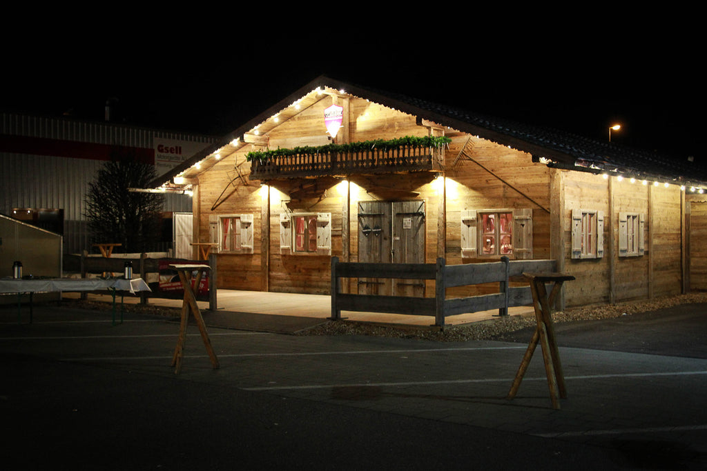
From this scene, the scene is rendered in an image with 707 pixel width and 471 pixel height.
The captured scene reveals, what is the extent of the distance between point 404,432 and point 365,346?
192 inches

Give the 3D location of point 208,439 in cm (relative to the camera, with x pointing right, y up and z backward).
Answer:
(-119, -167, -599)

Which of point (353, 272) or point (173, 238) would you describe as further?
point (173, 238)

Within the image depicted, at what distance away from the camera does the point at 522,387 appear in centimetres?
795

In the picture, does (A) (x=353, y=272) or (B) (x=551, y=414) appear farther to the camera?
(A) (x=353, y=272)

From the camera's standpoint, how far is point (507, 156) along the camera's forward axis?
15.8 m

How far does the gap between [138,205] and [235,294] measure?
8921 millimetres

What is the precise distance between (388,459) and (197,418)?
82.7 inches

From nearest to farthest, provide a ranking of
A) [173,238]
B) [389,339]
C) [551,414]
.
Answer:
[551,414] < [389,339] < [173,238]

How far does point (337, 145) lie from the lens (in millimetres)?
17672

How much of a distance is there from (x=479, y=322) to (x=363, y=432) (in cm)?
706

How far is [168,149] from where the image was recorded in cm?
3120

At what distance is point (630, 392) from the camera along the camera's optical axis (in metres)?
7.63

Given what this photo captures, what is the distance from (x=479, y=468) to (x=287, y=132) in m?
15.2

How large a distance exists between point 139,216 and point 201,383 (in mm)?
19494

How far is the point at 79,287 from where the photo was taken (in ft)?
42.0

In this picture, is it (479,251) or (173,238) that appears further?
(173,238)

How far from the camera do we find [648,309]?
16.2 m

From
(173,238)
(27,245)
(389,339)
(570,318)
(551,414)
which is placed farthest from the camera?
(173,238)

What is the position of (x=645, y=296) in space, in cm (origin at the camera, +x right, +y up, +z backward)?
(721, -150, -1809)

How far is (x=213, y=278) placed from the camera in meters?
14.8

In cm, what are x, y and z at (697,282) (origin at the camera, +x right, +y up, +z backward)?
(974, -133, -2075)

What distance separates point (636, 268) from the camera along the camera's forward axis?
17.7 meters
